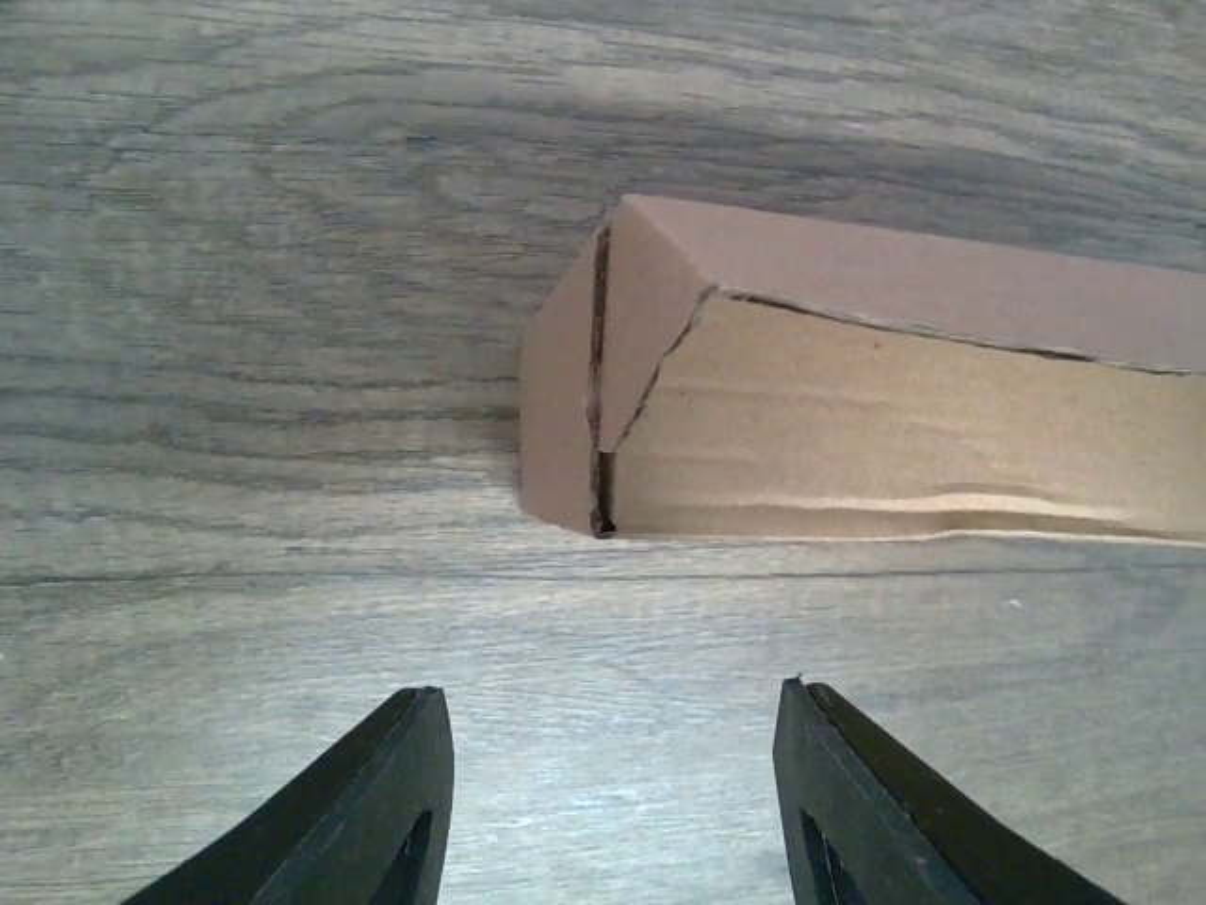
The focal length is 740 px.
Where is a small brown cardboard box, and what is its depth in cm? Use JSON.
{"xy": [739, 372], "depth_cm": 11.6}
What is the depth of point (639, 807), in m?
0.216
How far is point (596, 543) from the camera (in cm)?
21.2
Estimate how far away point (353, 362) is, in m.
0.196
